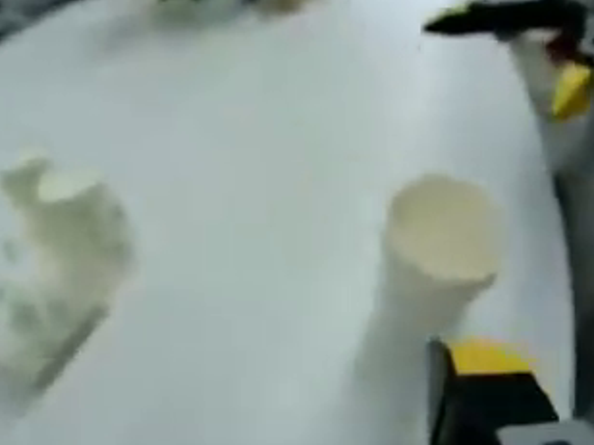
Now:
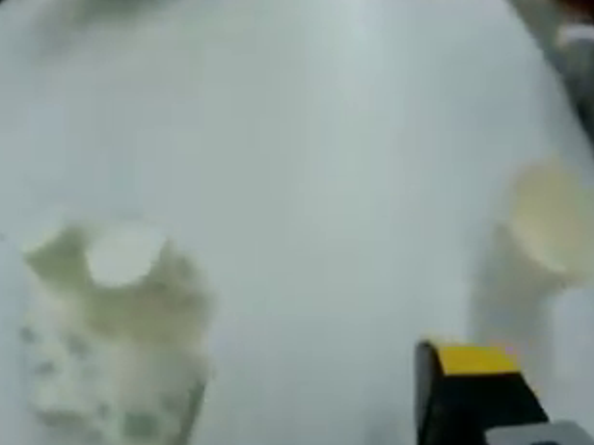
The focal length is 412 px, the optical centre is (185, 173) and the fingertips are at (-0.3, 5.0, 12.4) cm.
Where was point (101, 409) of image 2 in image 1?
out of view
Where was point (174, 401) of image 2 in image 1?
[62, 308]
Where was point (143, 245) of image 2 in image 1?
[83, 179]
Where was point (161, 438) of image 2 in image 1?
[39, 333]
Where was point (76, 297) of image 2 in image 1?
[22, 213]
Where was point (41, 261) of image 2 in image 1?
[8, 180]
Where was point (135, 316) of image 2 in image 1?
[59, 236]
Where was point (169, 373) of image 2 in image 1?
[67, 285]
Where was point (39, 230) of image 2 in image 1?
[17, 158]
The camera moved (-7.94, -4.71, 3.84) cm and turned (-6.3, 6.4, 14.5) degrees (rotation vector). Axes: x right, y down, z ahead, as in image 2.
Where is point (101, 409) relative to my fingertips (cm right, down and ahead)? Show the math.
Match in image 1: out of view, so can't triangulate
Depth ~ 20.4 cm
Right of the camera ~ -4.8 cm
Down from the camera ~ 13.5 cm
From the fingertips = (right, down, depth) - fingertips = (-4.8, 13.5, 20.4) - (-0.3, 5.0, 12.4) = (-4.5, 8.5, 8.0) cm
Between the fingers? no
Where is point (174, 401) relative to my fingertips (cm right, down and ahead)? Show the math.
Match in image 1: (62, 308)
Lens distortion: significant, but it mostly cancels in the depth
Without the rotation = (62, 308) rotated by (6.3, -6.4, -14.5) degrees = (48, 296)
Disparity in x = 48 - 174 = -126 px
Pixels from centre = 48 - 185 = -137 px
Depth = (focal length * move right - pixels from centre * move ahead) / disparity = (412 * (-7.94) - (-137) * 3.84) / (-126) = (-3271.28 - (-526.08)) / (-126) = -2745.2 / (-126) = 21.8 cm
Right of the camera ~ -0.6 cm
Down from the camera ~ 13.6 cm
From the fingertips = (right, down, depth) - fingertips = (-0.6, 13.6, 21.8) - (-0.3, 5.0, 12.4) = (-0.3, 8.6, 9.4) cm
Between the fingers? no
